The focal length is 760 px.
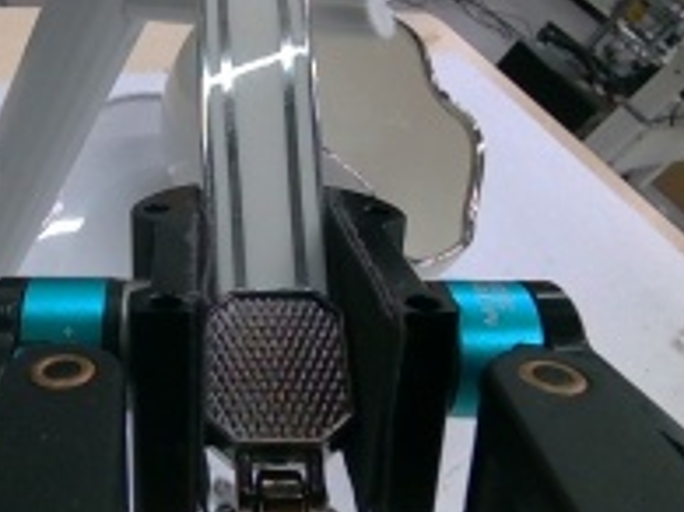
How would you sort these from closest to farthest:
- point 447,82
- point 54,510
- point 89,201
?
point 54,510, point 89,201, point 447,82

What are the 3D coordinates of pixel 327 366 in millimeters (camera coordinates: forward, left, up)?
(91, 2, -13)

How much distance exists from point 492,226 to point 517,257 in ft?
0.080

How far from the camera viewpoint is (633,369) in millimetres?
483

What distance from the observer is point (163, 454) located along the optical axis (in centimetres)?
8.0

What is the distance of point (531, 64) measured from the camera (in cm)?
228.0

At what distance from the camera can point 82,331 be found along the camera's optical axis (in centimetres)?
7.9

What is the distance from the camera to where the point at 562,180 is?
642 millimetres

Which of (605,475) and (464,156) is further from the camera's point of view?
(464,156)

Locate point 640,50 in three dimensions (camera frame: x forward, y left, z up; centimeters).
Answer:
(385.8, -136.4, 96.8)

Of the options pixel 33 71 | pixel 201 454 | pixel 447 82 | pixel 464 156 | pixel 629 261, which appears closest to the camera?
pixel 201 454

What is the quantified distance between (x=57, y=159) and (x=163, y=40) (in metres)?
0.286

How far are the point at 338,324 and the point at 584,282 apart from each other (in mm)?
460

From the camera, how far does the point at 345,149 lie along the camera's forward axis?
0.349 m

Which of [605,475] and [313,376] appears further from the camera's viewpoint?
[313,376]

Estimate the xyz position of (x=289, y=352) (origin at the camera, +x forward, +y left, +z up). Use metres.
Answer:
(0.091, 0.006, -0.011)

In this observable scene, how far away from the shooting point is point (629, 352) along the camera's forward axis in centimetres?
49.8

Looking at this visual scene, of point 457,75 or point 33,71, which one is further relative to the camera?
point 457,75

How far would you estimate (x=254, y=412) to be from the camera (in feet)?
0.291

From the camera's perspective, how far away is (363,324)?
0.289 ft

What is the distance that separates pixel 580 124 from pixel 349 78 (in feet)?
6.550

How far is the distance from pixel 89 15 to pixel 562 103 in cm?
222.6

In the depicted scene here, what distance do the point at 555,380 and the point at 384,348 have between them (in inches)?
0.66
